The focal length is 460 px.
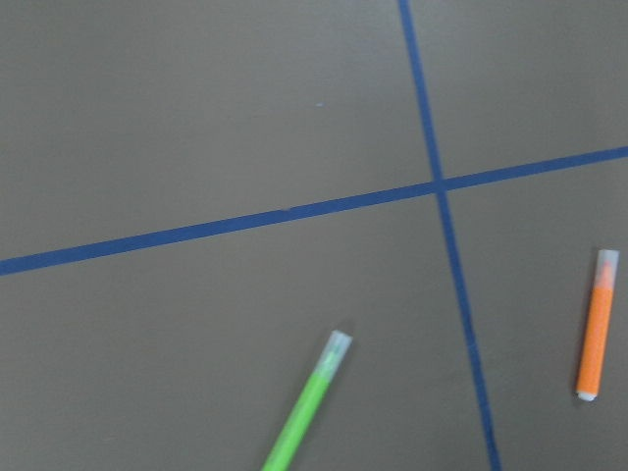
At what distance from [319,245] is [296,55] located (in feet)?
0.509

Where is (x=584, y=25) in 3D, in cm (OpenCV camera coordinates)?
(26.2, -20.6, 43.9)

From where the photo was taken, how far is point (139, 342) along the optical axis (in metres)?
0.324

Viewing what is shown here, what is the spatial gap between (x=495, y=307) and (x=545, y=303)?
0.166ft

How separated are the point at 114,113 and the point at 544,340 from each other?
0.399 meters

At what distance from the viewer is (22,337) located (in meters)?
0.307

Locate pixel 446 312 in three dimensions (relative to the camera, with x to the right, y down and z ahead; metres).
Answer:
(0.111, 0.063, 0.381)

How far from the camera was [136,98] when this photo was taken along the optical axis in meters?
0.337

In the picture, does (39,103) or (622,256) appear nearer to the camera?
(39,103)

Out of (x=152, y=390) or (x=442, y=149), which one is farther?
(x=442, y=149)

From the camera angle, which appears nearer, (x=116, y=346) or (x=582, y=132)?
(x=116, y=346)

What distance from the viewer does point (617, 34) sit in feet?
1.469

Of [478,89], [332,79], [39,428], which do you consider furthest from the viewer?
[478,89]

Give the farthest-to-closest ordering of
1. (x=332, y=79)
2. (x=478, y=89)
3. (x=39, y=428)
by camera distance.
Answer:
(x=478, y=89) → (x=332, y=79) → (x=39, y=428)

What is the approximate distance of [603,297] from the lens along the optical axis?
40.4cm

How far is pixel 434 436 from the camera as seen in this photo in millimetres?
370

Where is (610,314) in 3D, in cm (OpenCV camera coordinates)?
(27.4, 7.1, 41.9)

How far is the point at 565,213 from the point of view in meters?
0.417

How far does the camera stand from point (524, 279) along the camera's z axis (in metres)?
0.401

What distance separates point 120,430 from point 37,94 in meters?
0.243

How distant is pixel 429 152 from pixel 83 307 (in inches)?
11.60

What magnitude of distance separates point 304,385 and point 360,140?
0.200m

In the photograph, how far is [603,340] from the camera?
0.401 metres
